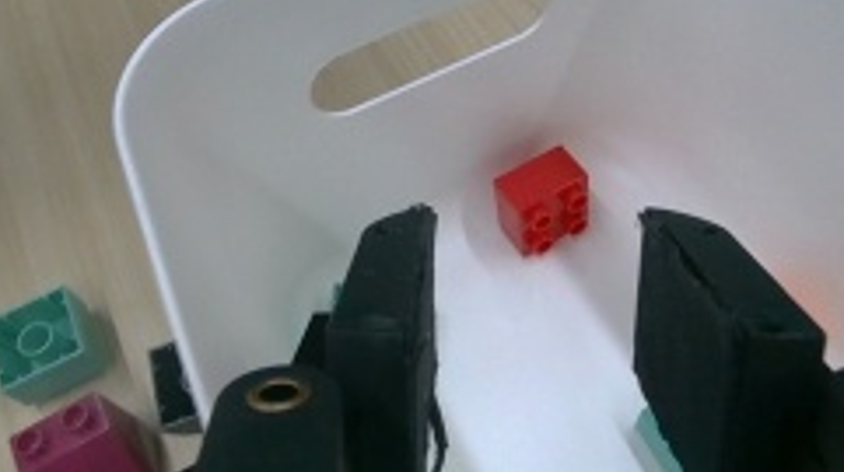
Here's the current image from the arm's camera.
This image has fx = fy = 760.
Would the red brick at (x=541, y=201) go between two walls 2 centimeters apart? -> no
